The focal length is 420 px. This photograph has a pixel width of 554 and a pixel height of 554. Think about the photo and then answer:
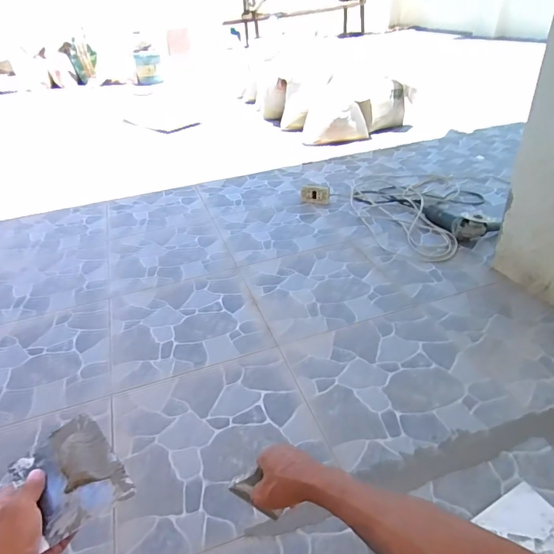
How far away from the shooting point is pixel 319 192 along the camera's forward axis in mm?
1707

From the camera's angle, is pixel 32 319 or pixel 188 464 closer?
pixel 188 464

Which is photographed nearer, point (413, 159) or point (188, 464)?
point (188, 464)

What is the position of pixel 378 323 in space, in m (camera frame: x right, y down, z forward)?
(0.265, 0.121, 1.105)

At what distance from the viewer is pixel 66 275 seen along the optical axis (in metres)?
1.399

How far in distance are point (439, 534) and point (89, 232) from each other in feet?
5.241

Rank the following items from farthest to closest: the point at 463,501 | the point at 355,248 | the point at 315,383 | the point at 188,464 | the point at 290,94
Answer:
the point at 290,94 > the point at 355,248 > the point at 315,383 > the point at 188,464 > the point at 463,501

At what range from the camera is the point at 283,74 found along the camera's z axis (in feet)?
8.475

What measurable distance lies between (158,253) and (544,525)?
1.252 meters

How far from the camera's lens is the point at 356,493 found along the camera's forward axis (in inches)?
16.26

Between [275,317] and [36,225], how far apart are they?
118.2 centimetres

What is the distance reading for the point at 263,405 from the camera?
0.908m

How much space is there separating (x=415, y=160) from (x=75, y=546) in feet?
6.348

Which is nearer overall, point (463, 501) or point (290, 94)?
point (463, 501)

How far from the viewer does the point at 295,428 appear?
860 millimetres

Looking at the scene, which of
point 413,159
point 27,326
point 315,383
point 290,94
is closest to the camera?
point 315,383

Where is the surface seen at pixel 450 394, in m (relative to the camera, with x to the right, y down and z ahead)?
(0.369, 0.249, 0.904)

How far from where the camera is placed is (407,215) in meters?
1.551

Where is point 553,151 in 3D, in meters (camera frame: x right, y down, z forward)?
(0.654, -0.296, 1.003)

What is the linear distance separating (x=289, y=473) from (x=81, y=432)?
24.1 centimetres

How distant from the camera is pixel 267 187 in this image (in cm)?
189.2

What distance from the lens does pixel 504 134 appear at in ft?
7.380

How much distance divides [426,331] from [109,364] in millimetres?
791
